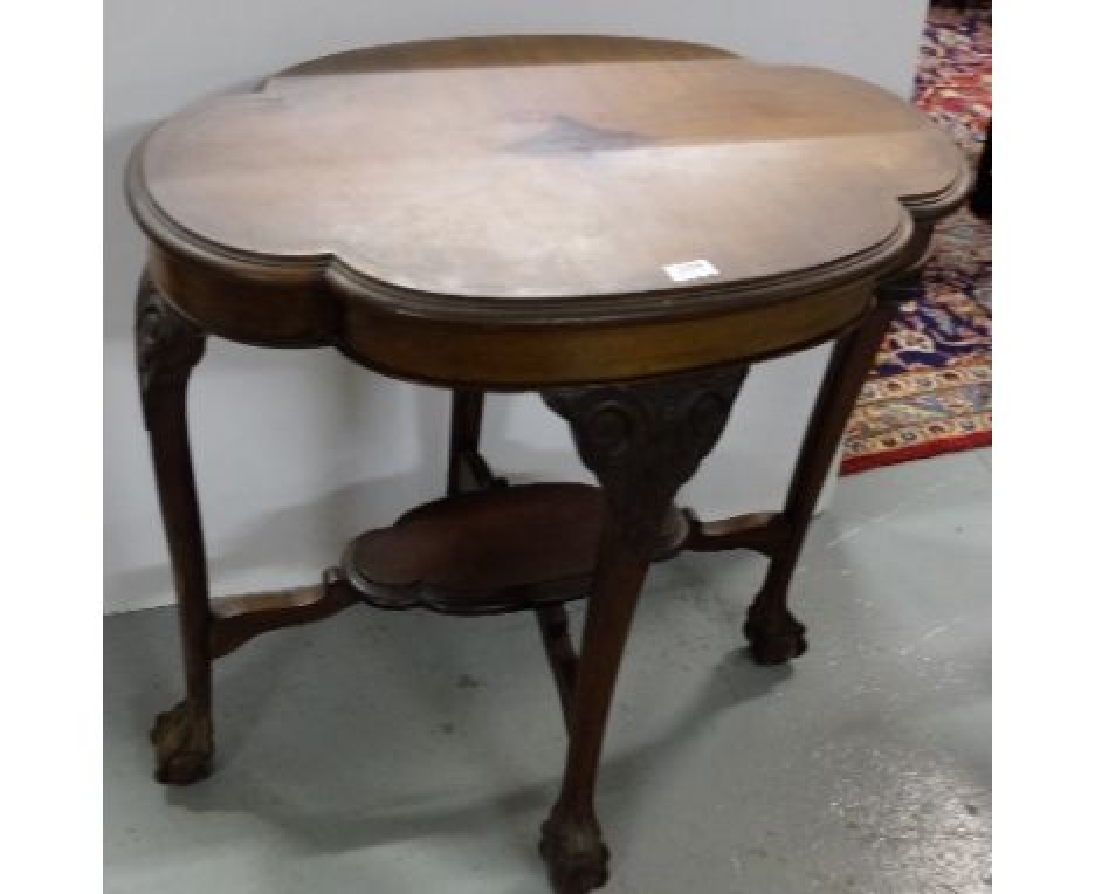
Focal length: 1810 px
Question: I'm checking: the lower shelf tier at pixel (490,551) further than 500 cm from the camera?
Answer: no

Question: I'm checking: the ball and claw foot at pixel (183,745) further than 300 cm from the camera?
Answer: no

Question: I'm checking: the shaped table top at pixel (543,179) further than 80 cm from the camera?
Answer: yes

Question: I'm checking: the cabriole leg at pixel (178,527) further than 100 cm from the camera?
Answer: yes

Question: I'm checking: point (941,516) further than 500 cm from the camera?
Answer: no

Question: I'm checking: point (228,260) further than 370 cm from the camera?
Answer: no

